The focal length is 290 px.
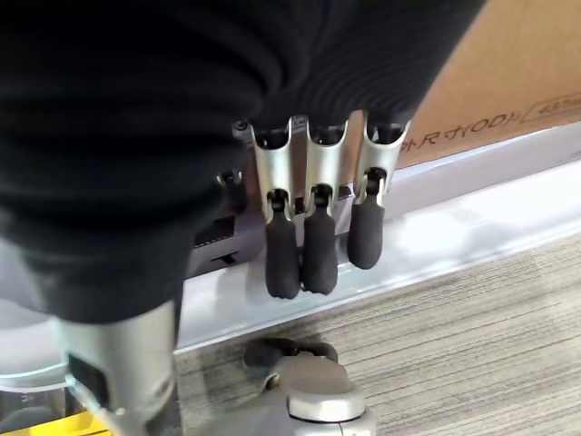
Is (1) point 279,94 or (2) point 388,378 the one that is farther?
(2) point 388,378

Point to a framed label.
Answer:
(556, 107)

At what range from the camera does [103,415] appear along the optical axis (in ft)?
0.23

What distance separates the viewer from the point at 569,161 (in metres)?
0.15

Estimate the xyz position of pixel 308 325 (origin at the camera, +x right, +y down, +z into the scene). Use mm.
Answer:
(67, 199, 611)

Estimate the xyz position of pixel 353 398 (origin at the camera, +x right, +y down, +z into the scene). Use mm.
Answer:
(71, 153, 266)

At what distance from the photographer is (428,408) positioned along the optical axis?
55.6 centimetres

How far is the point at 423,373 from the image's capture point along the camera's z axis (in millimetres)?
568

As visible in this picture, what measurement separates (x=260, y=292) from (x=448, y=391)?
60.0cm

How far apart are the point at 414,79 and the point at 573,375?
775 mm

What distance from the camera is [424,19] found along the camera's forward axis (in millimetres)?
63

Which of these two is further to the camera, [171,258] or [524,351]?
[524,351]

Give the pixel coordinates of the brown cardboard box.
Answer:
[517, 63]

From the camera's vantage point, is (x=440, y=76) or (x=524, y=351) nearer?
(x=440, y=76)

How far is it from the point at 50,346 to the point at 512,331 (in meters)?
0.73

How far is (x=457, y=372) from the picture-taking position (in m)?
0.56

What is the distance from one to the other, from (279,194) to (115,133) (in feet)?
0.26

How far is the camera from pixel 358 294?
152 millimetres

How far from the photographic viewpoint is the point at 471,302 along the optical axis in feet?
1.93
